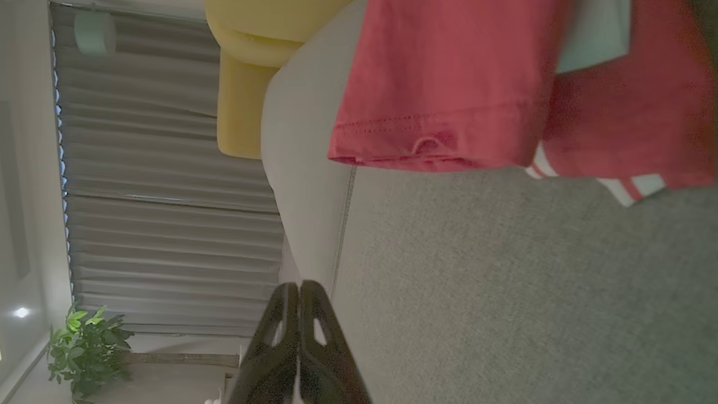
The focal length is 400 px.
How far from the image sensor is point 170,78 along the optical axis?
3.356 meters

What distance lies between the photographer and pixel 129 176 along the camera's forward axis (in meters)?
3.431

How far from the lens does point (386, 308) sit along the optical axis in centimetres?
27.8

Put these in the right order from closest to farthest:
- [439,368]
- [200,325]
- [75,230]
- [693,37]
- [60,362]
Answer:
[693,37] < [439,368] < [60,362] < [75,230] < [200,325]

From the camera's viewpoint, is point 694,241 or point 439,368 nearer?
point 694,241

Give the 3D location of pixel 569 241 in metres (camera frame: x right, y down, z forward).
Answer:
(0.074, 0.015, 0.154)

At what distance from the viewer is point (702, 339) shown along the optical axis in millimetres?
113

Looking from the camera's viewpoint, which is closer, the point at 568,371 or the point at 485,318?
the point at 568,371

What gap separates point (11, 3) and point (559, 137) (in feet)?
13.112

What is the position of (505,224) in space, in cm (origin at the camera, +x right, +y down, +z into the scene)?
(6.2, 1.1, 18.4)

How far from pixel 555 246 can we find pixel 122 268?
4215 mm

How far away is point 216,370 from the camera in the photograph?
337.2cm

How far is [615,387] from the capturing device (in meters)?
0.129

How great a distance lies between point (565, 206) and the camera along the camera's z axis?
15.8 centimetres

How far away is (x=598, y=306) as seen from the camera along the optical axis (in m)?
0.140

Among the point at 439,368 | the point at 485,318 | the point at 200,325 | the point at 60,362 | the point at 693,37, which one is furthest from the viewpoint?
the point at 200,325

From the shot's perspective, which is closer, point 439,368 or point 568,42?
point 568,42

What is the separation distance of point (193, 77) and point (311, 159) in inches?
123.67

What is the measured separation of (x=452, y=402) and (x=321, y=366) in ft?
0.498

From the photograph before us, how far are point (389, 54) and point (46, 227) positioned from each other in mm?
4041

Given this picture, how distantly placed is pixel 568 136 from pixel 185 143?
377.0 cm

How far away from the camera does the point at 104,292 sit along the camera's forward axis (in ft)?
11.752

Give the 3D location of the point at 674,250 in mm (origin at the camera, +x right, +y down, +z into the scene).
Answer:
(88, 14, 123)
